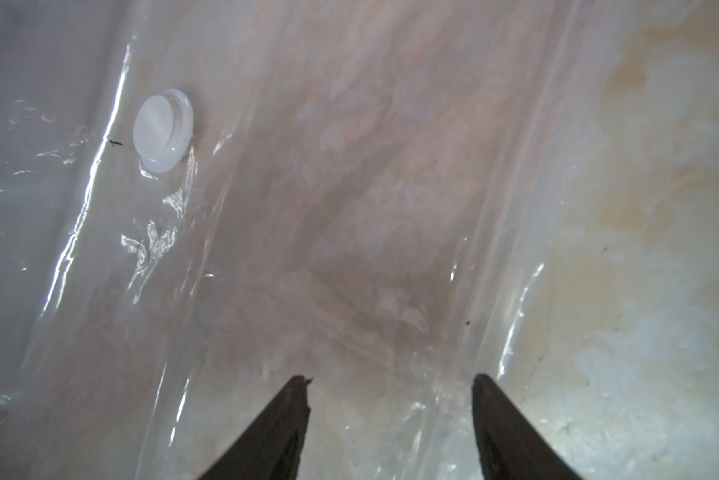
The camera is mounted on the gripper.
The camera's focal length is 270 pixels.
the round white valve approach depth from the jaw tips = 15.0cm
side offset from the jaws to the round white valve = Left by 16.4cm
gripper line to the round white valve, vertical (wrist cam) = Up by 6.9cm
